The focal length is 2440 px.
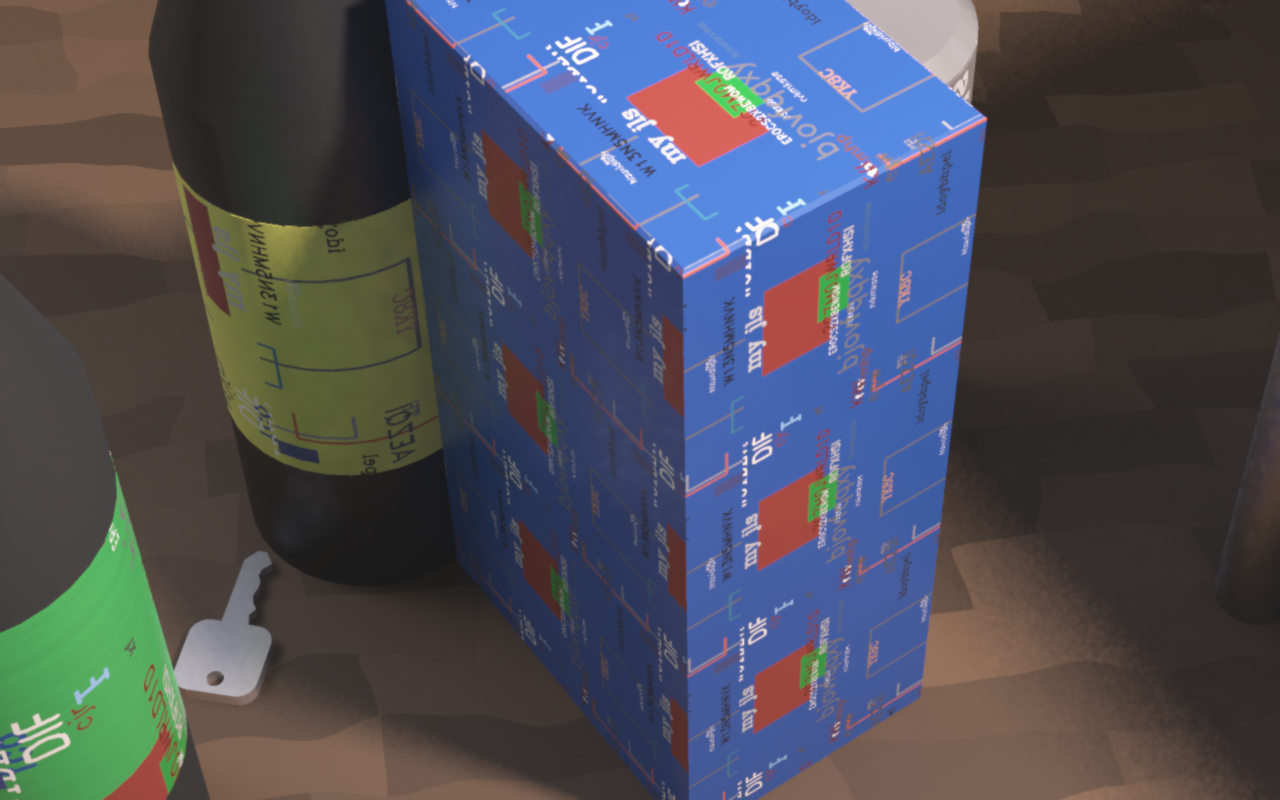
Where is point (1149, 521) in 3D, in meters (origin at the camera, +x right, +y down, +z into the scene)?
(0.117, 0.028, 0.562)

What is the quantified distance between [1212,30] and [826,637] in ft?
0.883

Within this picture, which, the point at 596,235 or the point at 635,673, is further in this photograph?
the point at 635,673

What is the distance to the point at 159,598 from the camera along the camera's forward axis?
554 millimetres

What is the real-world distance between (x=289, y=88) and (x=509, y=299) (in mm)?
56

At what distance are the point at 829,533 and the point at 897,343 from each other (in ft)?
0.153

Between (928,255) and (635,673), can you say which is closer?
(928,255)

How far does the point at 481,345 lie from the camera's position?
47.6 centimetres

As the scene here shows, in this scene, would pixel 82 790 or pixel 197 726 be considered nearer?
pixel 82 790

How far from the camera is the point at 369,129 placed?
45.4cm

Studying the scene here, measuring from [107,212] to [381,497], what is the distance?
0.151 metres

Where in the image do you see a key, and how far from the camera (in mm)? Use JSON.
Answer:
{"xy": [229, 645], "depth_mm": 541}

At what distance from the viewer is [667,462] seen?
42.2 centimetres

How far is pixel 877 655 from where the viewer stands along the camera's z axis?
1.658 ft

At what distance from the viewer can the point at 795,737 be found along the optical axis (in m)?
0.507

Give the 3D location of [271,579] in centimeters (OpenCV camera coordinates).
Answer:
(-8.4, 4.1, 55.7)

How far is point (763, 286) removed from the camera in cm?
39.6

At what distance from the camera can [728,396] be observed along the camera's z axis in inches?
16.14
